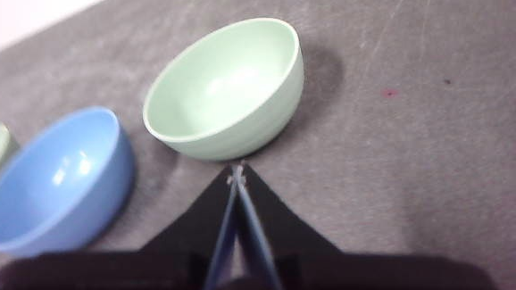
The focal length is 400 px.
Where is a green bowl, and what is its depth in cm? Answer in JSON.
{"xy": [226, 90], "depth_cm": 37.8}
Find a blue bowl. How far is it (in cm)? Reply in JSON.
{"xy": [55, 182], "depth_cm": 38.8}
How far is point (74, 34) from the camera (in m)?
0.787
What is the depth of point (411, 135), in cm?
25.8
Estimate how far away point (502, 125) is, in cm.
23.3
